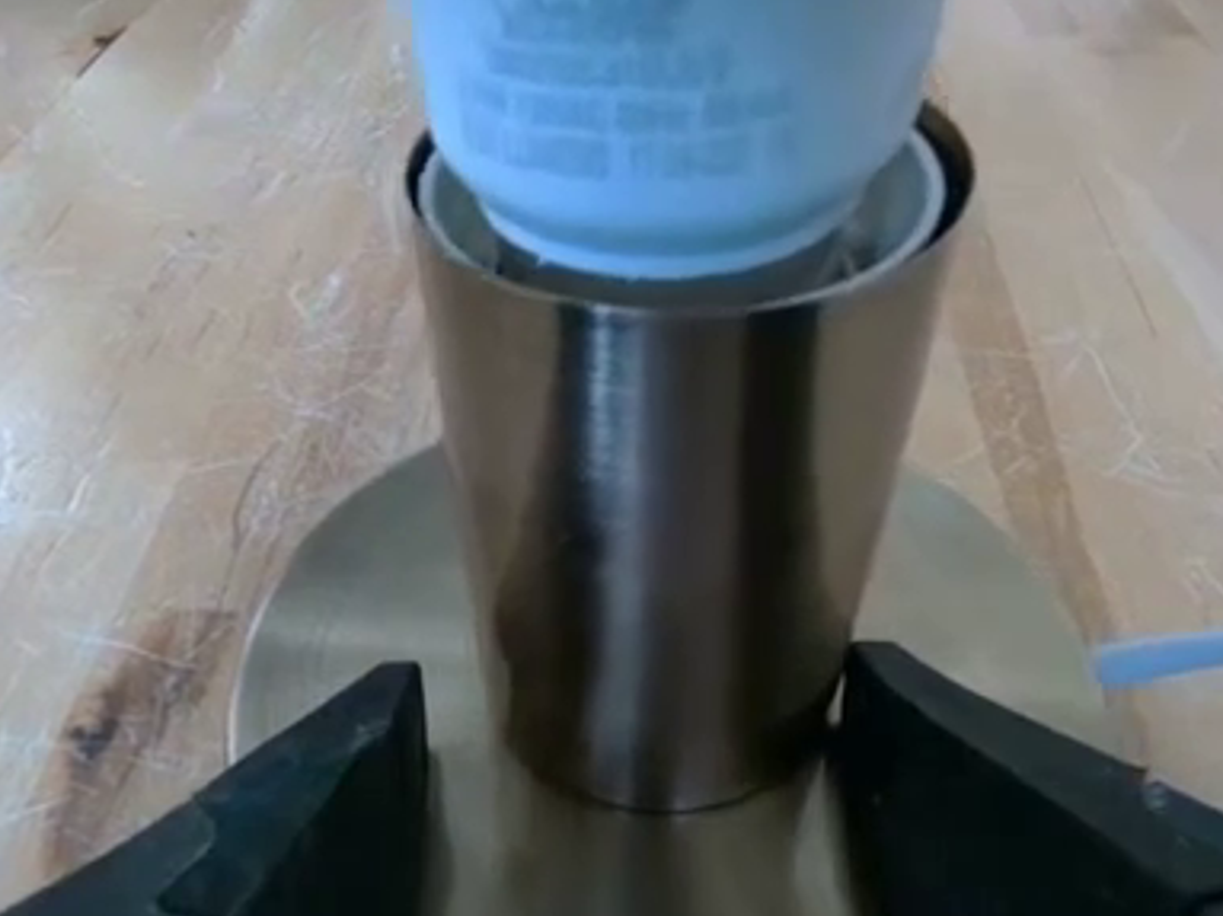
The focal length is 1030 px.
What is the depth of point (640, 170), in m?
0.060
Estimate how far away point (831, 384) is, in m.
0.071
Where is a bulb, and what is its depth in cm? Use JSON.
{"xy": [672, 106], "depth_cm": 5.7}
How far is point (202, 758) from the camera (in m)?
0.122
